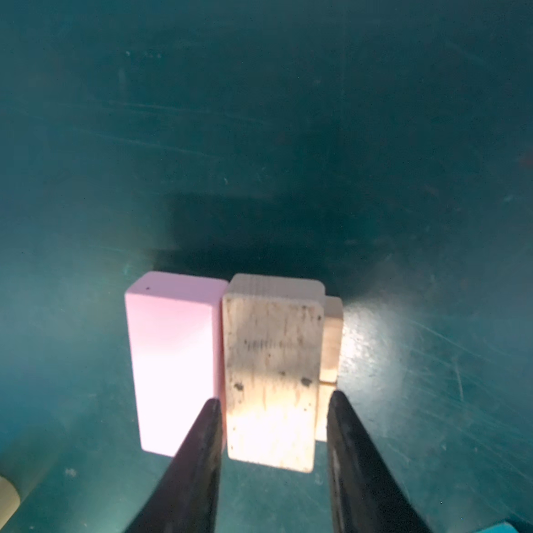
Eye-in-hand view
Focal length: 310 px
How long is the pink bar near (x=170, y=365) in reality?
=> 0.060 metres
Estimate depth: the pink bar near (x=170, y=365).
=> 0.095 metres
